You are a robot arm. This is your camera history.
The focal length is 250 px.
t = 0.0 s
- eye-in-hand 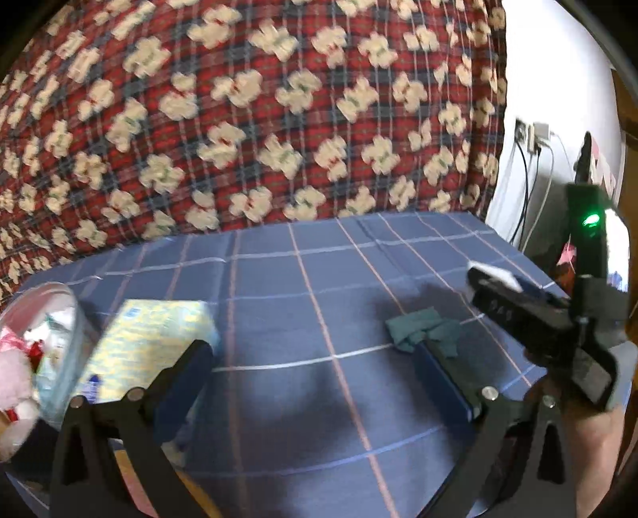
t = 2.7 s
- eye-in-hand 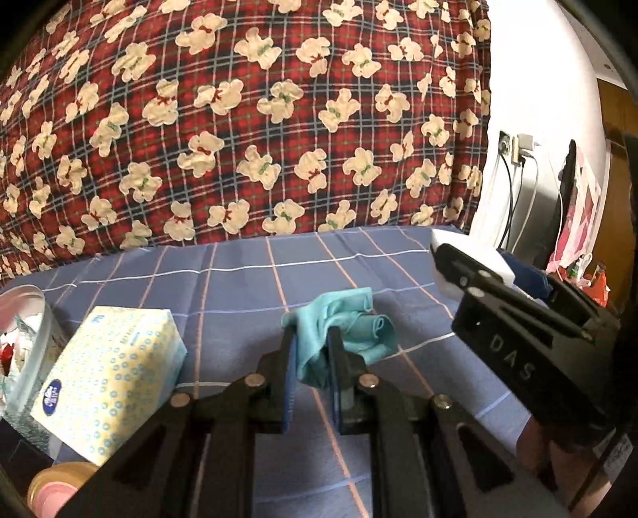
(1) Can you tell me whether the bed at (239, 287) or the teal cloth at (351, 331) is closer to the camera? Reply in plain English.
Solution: The teal cloth is nearer.
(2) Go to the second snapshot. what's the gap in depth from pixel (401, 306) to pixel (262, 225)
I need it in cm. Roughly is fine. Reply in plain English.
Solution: Pixel (262, 225) is 16 cm farther back.
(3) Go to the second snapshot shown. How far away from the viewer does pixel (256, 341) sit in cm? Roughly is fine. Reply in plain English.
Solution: Roughly 21 cm from the viewpoint.
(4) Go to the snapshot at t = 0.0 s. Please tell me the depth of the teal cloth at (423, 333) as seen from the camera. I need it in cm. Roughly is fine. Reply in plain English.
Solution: I'd say 21 cm.
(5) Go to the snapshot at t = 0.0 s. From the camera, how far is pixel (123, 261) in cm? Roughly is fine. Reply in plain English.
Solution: Its depth is about 33 cm.
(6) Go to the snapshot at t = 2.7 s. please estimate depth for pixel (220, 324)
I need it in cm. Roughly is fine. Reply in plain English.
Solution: That's 23 cm.
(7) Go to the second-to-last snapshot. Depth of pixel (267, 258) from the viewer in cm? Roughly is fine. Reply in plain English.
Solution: It's 34 cm away.
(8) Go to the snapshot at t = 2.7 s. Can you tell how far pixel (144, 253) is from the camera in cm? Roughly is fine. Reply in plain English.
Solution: About 35 cm from the camera.
